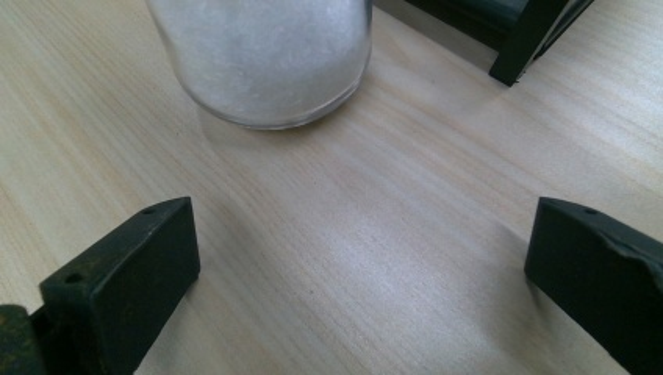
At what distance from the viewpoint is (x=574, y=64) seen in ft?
0.552

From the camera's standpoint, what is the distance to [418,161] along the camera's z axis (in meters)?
0.146

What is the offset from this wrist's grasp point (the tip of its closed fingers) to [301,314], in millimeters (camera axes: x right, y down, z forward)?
(-19, 37, 8)

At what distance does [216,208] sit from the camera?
139 mm

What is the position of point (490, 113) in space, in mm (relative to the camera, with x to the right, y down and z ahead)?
(74, -35, 157)

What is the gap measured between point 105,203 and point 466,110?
0.163m

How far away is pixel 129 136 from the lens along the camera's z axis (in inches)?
6.04

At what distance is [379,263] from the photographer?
128mm

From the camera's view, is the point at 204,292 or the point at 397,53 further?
the point at 397,53

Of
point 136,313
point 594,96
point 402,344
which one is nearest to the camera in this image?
point 136,313

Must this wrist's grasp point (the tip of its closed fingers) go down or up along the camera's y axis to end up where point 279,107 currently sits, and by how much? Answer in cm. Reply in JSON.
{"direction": "up", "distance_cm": 4.1}

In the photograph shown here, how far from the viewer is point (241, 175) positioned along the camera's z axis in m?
0.145

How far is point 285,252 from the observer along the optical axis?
0.130 m

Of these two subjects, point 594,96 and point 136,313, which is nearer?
point 136,313

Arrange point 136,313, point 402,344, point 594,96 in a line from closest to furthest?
point 136,313 < point 402,344 < point 594,96

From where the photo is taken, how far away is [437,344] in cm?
11.6

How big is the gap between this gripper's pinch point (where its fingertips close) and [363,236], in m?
0.023

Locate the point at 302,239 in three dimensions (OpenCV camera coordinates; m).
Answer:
(-0.011, 0.020, 0.132)

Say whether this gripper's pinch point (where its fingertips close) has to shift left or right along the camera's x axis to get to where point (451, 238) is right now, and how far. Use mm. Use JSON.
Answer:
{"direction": "right", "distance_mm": 38}

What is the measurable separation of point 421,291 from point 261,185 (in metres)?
0.076

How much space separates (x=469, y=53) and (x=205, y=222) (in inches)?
5.97

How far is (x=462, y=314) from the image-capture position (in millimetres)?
120

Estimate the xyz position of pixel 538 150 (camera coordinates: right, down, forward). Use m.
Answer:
(0.091, -0.016, 0.148)

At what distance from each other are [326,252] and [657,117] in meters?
0.163

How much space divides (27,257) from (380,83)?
0.166m

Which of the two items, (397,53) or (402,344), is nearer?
(402,344)

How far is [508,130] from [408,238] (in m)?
0.071
